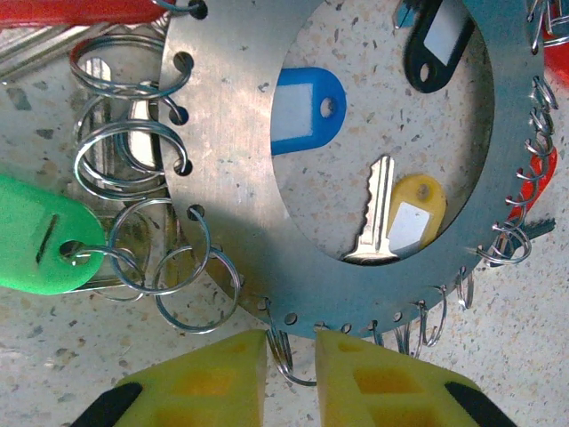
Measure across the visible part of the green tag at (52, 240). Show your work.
Real size ~ 2.1 cm
Edges: (52, 194), (52, 294)
Apparent size = 294 - 194 = 100 px
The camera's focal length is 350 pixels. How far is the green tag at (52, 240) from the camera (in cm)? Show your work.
Distance from the camera = focal length * real size / apparent size = 350 * 2.1 / 100 = 7.3 cm
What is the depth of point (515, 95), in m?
0.135
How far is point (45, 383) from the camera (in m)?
0.086
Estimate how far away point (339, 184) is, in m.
0.112
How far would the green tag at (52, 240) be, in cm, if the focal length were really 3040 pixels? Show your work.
Distance from the camera = focal length * real size / apparent size = 3040 * 2.1 / 100 = 63.8 cm
